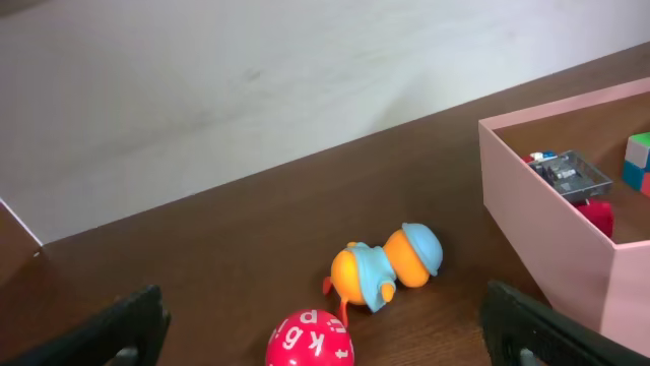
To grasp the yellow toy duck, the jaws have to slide right.
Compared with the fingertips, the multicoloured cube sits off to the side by 29.9 centimetres to the right.
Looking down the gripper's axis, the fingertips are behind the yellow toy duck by 15.3 centimetres.
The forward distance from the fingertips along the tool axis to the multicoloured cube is 22.1 centimetres.
